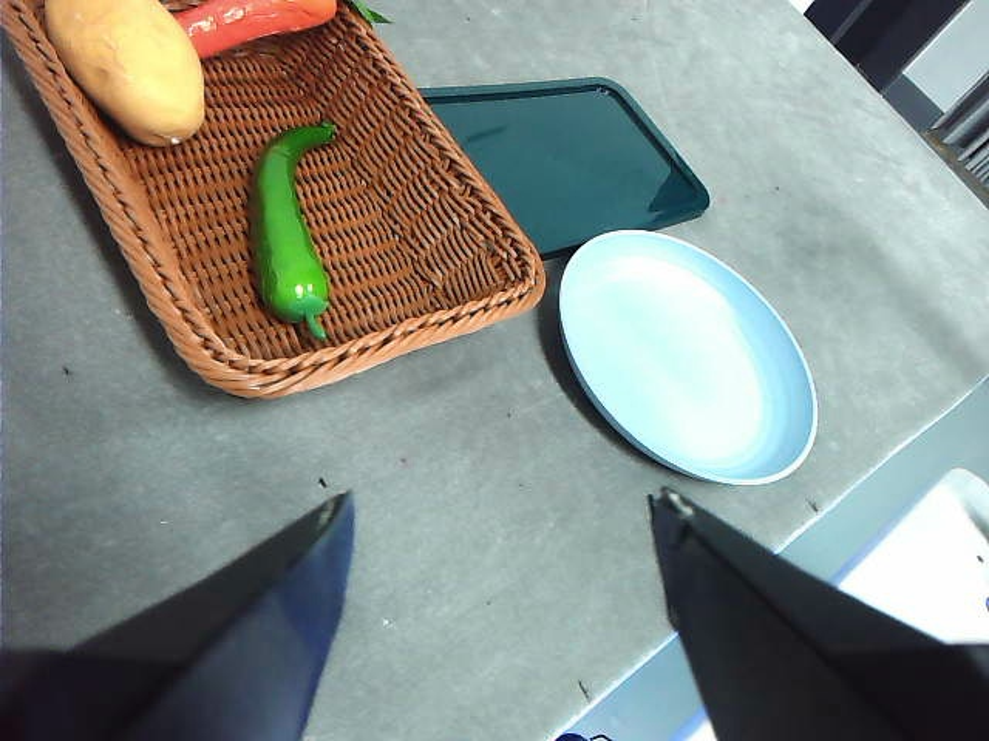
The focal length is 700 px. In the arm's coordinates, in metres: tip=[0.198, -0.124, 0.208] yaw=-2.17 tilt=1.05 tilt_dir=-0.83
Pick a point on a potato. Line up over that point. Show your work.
Potato: pixel (129, 65)
Going straight down, the gripper lands at: (321, 719)
Error right in the image ≈ -0.145 m
Error up in the image ≈ 0.260 m
Image right, in the arm's axes = (cos(yaw), sin(yaw)) = (cos(-2.17), sin(-2.17)) = (-0.564, -0.826)
Image up, in the arm's axes = (-sin(yaw), cos(yaw)) = (0.826, -0.564)
Move = error right × image right + error up × image up = -0.145 × (-0.564, -0.826) + 0.260 × (0.826, -0.564) = (0.297, -0.027) m
Target = tip + move = (0.198, -0.124) + (0.297, -0.027) = (0.495, -0.151) m
Distance to move = √(0.297² + (-0.027)²) = 0.298 m
Lined up before the move (within 0.02 m)? 0.298 ≥ 0.02, so no
